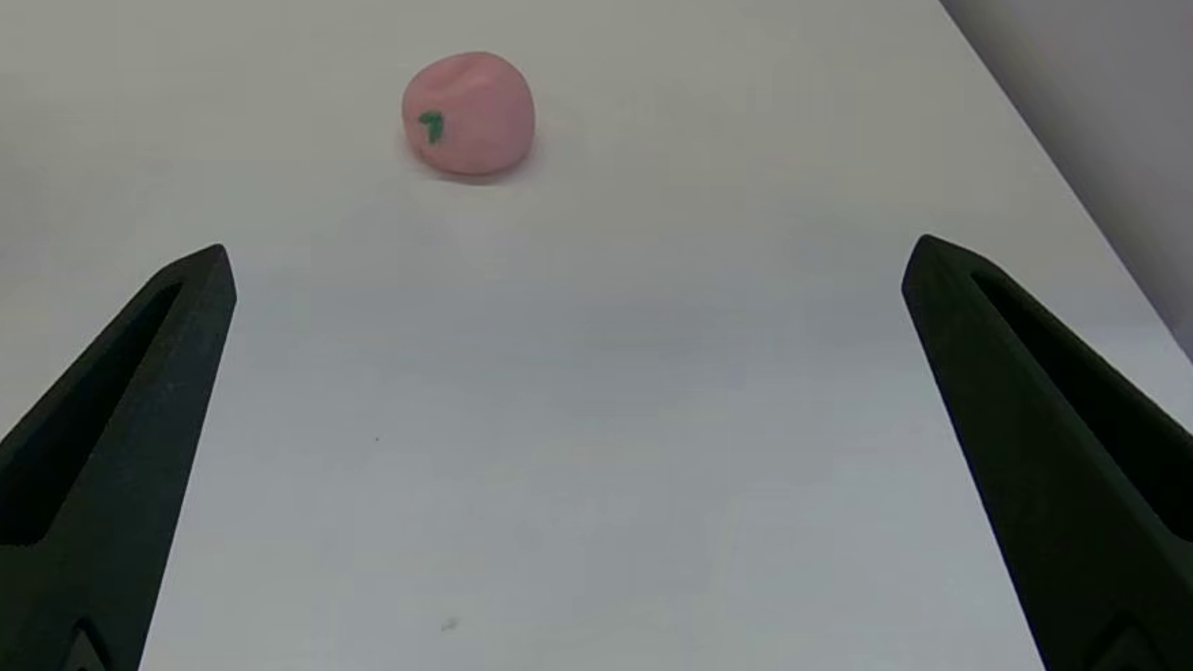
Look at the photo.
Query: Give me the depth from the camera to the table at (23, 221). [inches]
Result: roughly 15.7 in
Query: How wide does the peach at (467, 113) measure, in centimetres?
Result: roughly 6.3 cm
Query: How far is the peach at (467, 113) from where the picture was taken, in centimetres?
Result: roughly 40.8 cm
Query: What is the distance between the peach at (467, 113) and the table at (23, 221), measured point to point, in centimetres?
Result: roughly 20.8 cm
